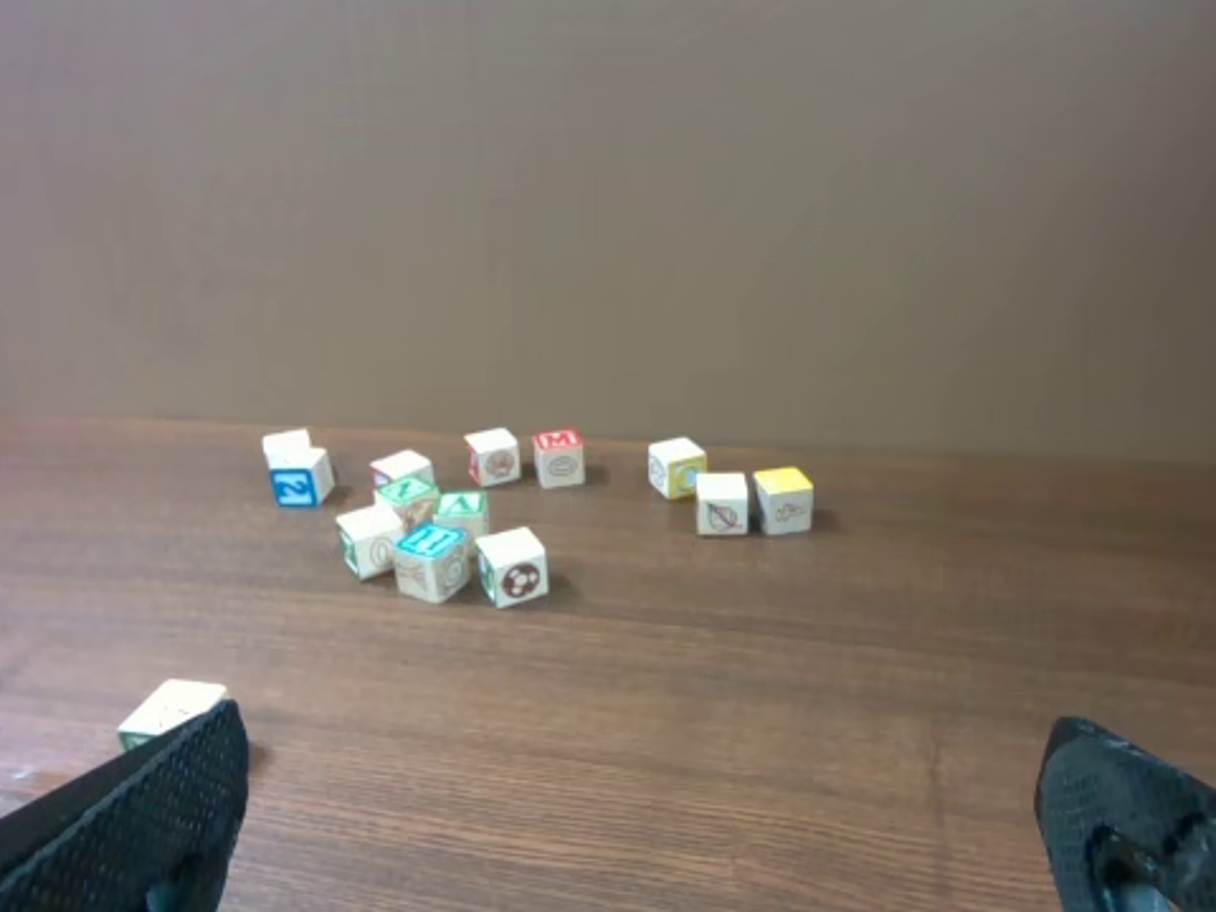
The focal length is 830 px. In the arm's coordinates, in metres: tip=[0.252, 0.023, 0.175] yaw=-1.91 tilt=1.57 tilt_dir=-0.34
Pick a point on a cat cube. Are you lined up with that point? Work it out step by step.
Cat cube: pixel (784, 482)
Spot straight below the gripper: below the image
Error right in the image ~ 0.083 m
Error up in the image ~ 0.383 m
Image right, in the arm's axes = (cos(yaw), sin(yaw)) = (cos(-1.91), sin(-1.91)) = (-0.333, -0.943)
Image up, in the arm's axes = (-sin(yaw), cos(yaw)) = (0.943, -0.333)
Move = error right * image right + error up * image up = 0.083 * (-0.333, -0.943) + 0.383 * (0.943, -0.333) = (0.334, -0.206) m
Target = tip + move = (0.252, 0.023) + (0.334, -0.206) = (0.586, -0.183) m
Length of the move = sqrt(0.334**2 + (-0.206)**2) = 0.392 m
Lined up (within 0.02 m)? 0.392 >= 0.02, so no
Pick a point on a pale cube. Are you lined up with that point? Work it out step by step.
Pale cube: pixel (171, 697)
Spot straight below the gripper: below the image
Error right in the image ~ -0.201 m
Error up in the image ~ 0.195 m
Image right, in the arm's axes = (cos(yaw), sin(yaw)) = (cos(-1.91), sin(-1.91)) = (-0.333, -0.943)
Image up, in the arm's axes = (-sin(yaw), cos(yaw)) = (0.943, -0.333)
Move = error right * image right + error up * image up = -0.201 * (-0.333, -0.943) + 0.195 * (0.943, -0.333) = (0.251, 0.125) m
Target = tip + move = (0.252, 0.023) + (0.251, 0.125) = (0.503, 0.148) m
Length of the move = sqrt(0.251**2 + 0.125**2) = 0.280 m
Lined up (within 0.02 m)? 0.280 >= 0.02, so no
